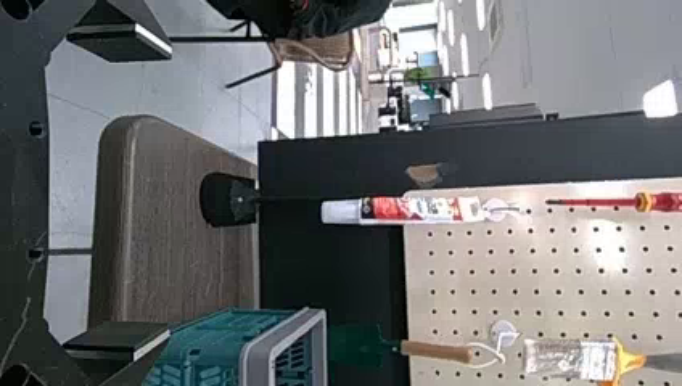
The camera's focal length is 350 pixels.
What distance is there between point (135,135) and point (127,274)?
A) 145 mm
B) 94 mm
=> A)
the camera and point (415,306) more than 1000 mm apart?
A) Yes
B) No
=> B)
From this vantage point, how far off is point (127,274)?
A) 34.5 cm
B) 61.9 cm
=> A)
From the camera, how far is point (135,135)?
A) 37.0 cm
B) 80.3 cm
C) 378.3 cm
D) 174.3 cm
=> A)
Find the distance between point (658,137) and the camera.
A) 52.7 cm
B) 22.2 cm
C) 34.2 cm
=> A)
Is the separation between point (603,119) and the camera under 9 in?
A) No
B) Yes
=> A)
